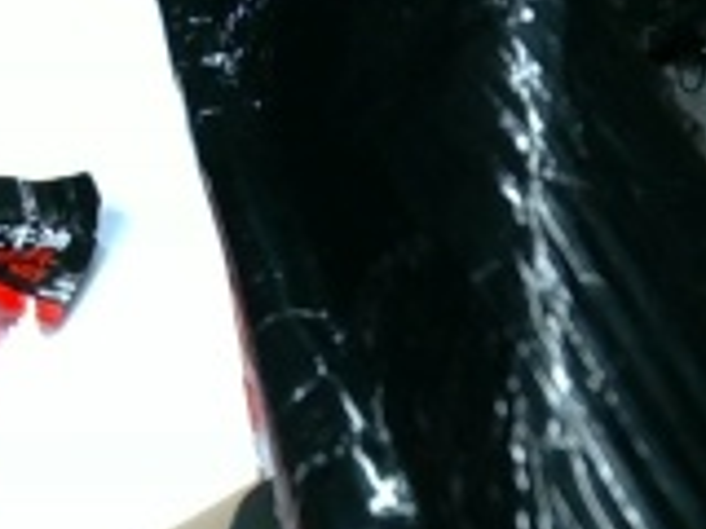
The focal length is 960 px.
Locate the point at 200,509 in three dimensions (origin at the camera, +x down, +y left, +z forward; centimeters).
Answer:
(7.0, 4.3, 27.8)

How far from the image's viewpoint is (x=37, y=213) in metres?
0.362

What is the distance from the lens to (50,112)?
0.431 metres

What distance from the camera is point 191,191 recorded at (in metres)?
0.385

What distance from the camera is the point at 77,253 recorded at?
13.72 inches

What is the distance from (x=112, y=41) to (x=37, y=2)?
0.201 feet

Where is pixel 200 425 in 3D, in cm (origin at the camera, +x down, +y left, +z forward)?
(5.0, 4.6, 30.0)

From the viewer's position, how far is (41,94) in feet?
1.447

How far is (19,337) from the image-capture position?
325mm

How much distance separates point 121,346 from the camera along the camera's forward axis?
1.070 feet

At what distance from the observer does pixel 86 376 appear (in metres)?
0.317

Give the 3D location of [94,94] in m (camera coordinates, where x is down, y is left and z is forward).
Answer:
(-0.075, 0.113, 0.440)

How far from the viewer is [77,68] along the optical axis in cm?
45.7
